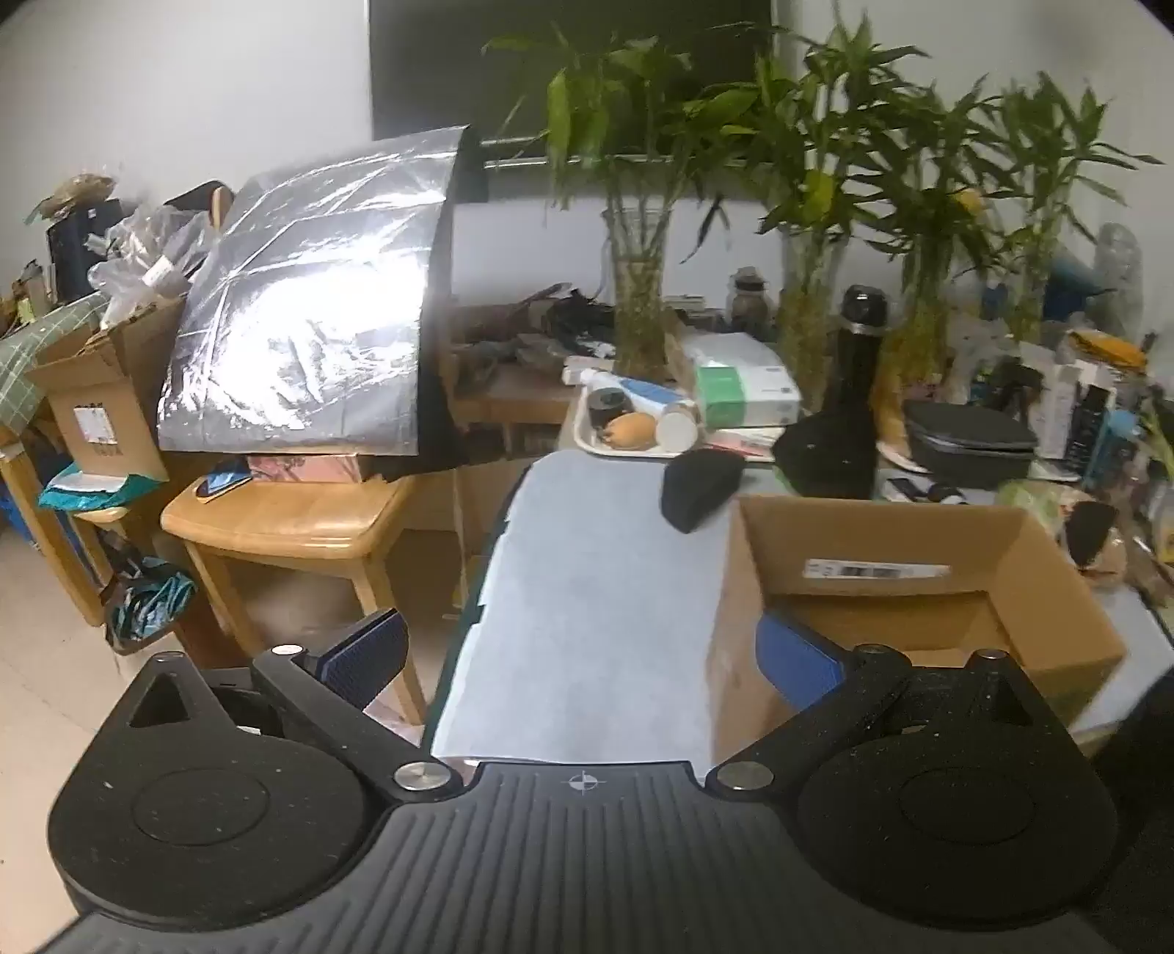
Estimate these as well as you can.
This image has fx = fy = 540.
Relative position in the image: is the black bottle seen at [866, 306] right or left of the white tray seen at [585, 435]?
a: left b: right
b
Say whether the black foam sponge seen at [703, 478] appears up or down from the black bottle in the image.
a: down b: up
a
Is the black foam sponge too wide for the fingers, given they open to 10 cm?
a: No b: Yes
a
